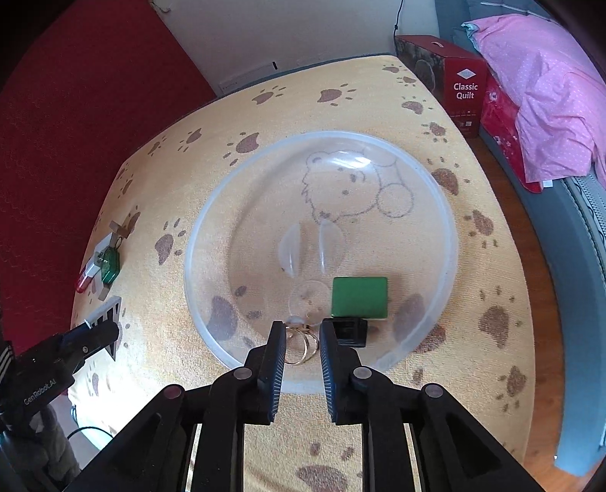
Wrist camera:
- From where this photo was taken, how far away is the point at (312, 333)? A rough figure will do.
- Approximately 17 centimeters.
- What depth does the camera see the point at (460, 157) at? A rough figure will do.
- Approximately 19 centimeters.
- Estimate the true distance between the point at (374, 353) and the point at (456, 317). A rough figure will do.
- Approximately 7 centimeters.
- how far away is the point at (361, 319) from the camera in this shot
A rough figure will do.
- Approximately 15 centimeters.
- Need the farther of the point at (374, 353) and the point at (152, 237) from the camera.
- The point at (152, 237).
